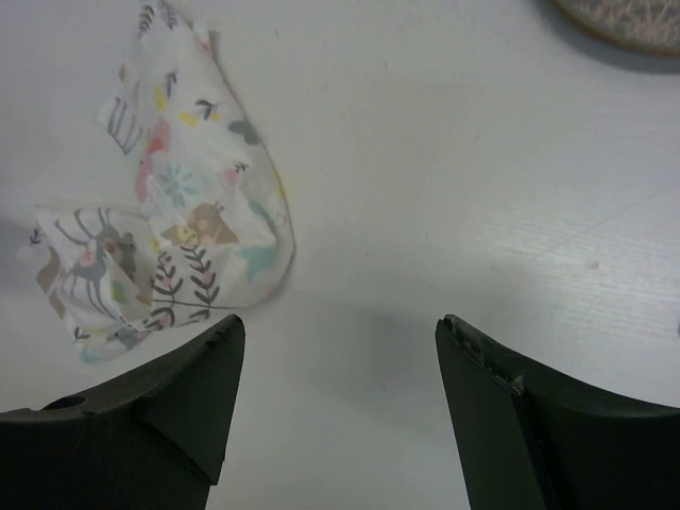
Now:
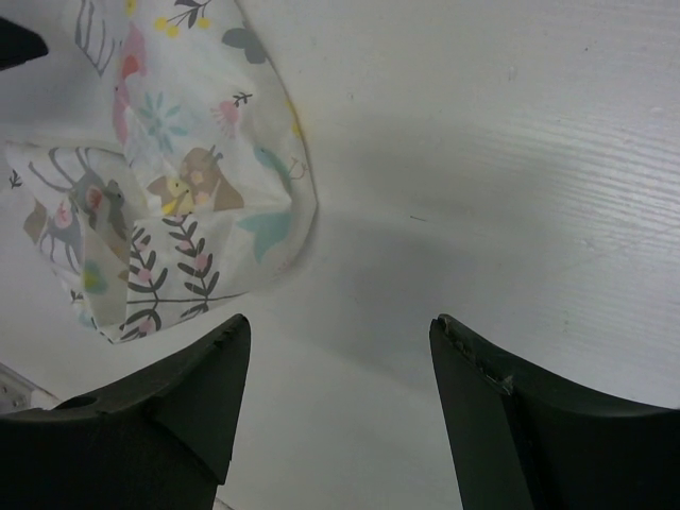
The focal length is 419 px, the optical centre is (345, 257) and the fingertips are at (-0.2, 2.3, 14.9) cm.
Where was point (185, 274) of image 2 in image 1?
[195, 285]
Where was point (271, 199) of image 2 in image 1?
[260, 238]
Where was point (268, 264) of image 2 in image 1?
[256, 285]
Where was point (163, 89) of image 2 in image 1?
[181, 161]
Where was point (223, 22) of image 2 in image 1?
[229, 117]
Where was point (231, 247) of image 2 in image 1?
[229, 269]
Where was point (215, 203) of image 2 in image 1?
[216, 242]
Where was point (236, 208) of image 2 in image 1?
[234, 243]
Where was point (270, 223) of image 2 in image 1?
[259, 254]
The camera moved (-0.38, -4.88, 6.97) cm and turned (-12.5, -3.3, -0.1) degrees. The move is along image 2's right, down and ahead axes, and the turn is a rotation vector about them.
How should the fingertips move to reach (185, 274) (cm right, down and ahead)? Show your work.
Same point in image 1: (195, 285)
Lens distortion: small
Corrected for the turn = (195, 285) rotated by (12.5, 3.3, 0.1) degrees = (221, 193)
Shift in y = 193 - 274 = -81 px
Pixels from centre = 193 - 257 = -64 px
Depth = (focal length × move down - pixels from centre × move ahead) / shift = (419 × (-4.88) - (-64) × 6.97) / (-81) = (-2044.72 - (-446.08)) / (-81) = -1598.64 / (-81) = 19.7 cm
Right of the camera = (x - centre x) × depth / focal length = (185 - 345) × 19.7 / 419 = -7.5 cm
Down from the camera = (y - centre y) × depth / focal length = (274 - 257) × 19.7 / 419 = 0.8 cm
From the fingertips = (right, down, depth) - fingertips = (-7.5, 0.8, 19.7) - (-0.2, 2.3, 14.9) = (-7.3, -1.5, 4.8) cm
Between the fingers? no
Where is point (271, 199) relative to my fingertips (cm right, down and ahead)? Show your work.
Same point in image 1: (260, 238)
Lens distortion: small
Corrected for the turn = (260, 238) rotated by (12.5, 3.3, 0.1) degrees = (283, 144)
Shift in y = 144 - 199 = -55 px
Pixels from centre = 144 - 257 = -113 px
Depth = (focal length × move down - pixels from centre × move ahead) / shift = (419 × (-4.88) - (-113) × 6.97) / (-55) = (-2044.72 - (-787.61)) / (-55) = -1257.11 / (-55) = 22.9 cm
Right of the camera = (x - centre x) × depth / focal length = (271 - 345) × 22.9 / 419 = -4.0 cm
Down from the camera = (y - centre y) × depth / focal length = (199 - 257) × 22.9 / 419 = -3.2 cm
From the fingertips = (right, down, depth) - fingertips = (-4.0, -3.2, 22.9) - (-0.2, 2.3, 14.9) = (-3.8, -5.5, 8.0) cm
Between the fingers? no
